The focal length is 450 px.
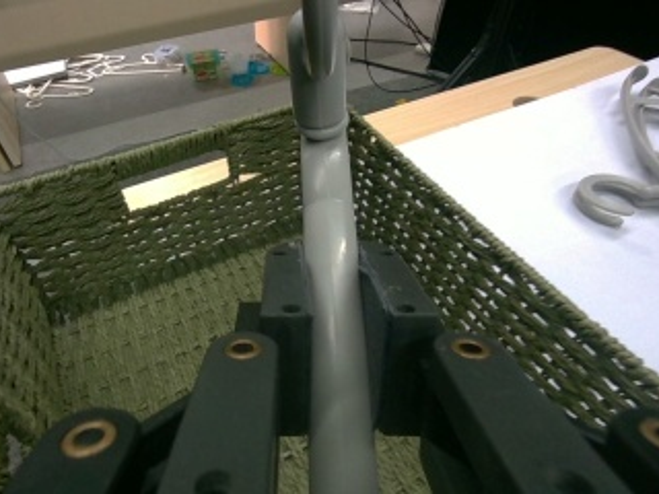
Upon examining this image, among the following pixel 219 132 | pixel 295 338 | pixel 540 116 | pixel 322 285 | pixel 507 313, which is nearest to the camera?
pixel 295 338

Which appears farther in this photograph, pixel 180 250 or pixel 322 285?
pixel 180 250

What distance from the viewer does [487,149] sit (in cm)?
51.1

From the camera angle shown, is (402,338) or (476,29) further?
(476,29)

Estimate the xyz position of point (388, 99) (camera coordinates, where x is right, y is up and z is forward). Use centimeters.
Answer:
(22.7, 58.3, 179.1)

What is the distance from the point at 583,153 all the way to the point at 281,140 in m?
0.360

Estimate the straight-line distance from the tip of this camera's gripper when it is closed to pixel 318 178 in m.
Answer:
0.029

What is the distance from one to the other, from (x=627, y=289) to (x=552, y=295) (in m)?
0.214

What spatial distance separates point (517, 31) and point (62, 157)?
1.593 metres

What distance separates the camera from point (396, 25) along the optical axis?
2183 millimetres

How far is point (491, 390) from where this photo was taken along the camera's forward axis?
64 mm

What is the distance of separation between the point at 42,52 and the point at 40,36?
0.051 m

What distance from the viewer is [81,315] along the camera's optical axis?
325 millimetres

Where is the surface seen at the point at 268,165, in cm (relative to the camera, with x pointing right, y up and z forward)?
(-4.9, 6.5, 35.4)

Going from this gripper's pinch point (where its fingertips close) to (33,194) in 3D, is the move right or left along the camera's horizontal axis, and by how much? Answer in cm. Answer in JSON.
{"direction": "left", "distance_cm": 18.7}

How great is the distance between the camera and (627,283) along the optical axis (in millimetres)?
390

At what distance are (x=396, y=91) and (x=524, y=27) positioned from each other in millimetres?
527

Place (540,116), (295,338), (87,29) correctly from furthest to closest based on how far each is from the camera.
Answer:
(87,29) → (540,116) → (295,338)

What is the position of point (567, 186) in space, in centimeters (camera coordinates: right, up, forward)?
(24.1, 6.2, 47.5)

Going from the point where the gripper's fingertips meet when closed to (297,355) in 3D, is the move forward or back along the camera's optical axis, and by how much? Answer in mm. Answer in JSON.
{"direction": "back", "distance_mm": 36}

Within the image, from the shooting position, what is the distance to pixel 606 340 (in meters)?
0.206

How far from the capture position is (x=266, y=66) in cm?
199.5

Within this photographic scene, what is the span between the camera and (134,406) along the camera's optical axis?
0.925 ft

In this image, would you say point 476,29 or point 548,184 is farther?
point 476,29

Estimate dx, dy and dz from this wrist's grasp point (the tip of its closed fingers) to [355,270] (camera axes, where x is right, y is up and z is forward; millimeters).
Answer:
(6, 2, -12)

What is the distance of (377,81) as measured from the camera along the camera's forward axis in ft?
6.199

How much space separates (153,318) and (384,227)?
0.187 metres
